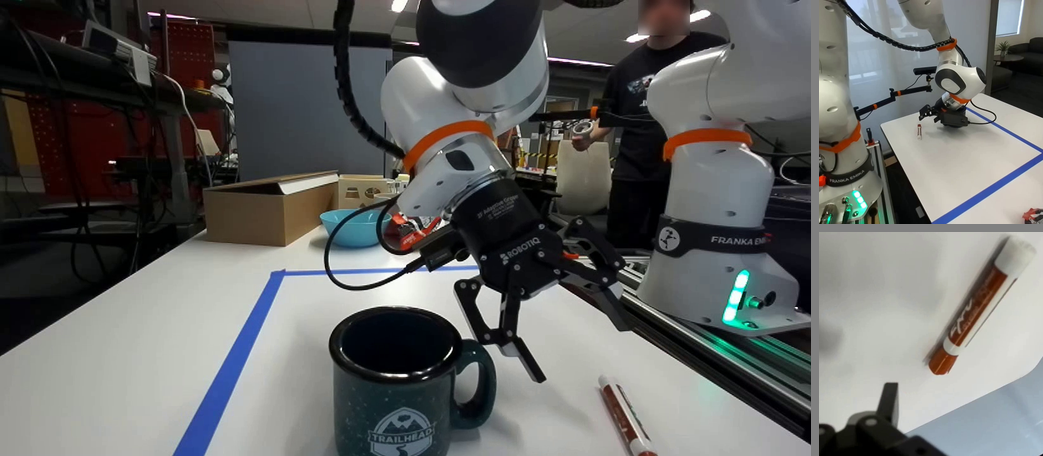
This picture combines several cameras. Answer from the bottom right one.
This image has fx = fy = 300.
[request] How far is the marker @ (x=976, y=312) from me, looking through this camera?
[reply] about 20.3cm
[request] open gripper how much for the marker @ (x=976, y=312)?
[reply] about 1.7cm
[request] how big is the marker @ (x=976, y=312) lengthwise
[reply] about 11.7cm
